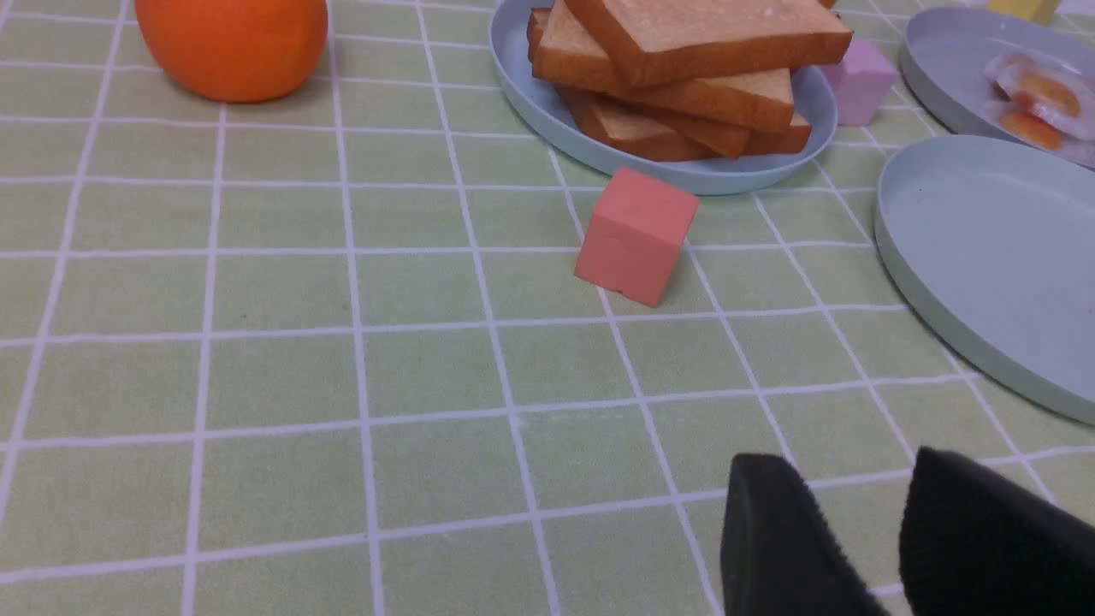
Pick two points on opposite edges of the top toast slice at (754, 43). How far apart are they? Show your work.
Actual size ≈ 11.7 cm
Endpoints: (597, 43), (848, 43)
Size in the image = 848 − 597 = 251 px
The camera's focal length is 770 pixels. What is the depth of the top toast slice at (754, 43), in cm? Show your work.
Depth = focal length × actual size / size in the image = 770 × 11.7 / 251 = 35.9 cm
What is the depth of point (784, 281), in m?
0.330
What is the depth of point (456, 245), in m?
0.303
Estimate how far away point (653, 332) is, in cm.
29.3
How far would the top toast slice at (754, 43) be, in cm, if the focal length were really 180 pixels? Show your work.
Depth = focal length × actual size / size in the image = 180 × 11.7 / 251 = 8.4 cm
